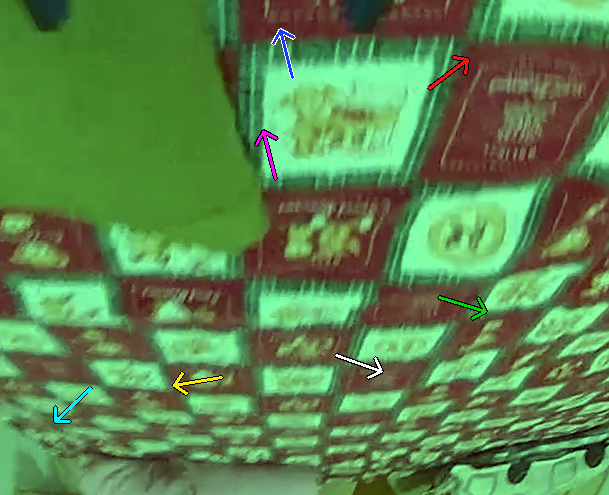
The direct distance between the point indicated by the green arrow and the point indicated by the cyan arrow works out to 72.6 cm.
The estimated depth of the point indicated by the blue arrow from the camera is 18.3 cm.
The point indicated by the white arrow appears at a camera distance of 53.0 cm.
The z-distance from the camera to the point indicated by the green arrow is 42.3 cm.
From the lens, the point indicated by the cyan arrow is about 79.3 cm away.
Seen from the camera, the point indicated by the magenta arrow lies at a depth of 23.0 cm.
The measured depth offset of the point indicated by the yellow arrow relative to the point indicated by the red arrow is 36.7 cm.
